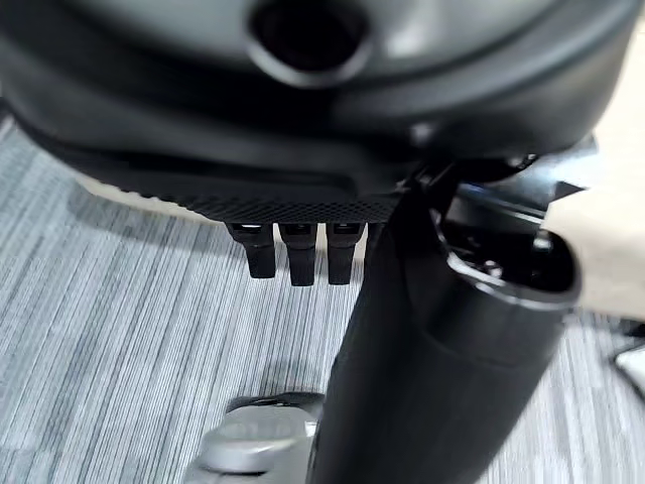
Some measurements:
Is it the spot at pixel (529,220) or the spot at pixel (140,328) that's closer to the camera? the spot at pixel (529,220)
Compute the depth of the spot at pixel (8,256) in camera coordinates. 612 mm
What is the direct line distance between the spot at pixel (8,256) and the spot at pixel (140,328)? 314 mm
How far does the spot at pixel (570,39) lie from the point of view of this shot? 41 mm
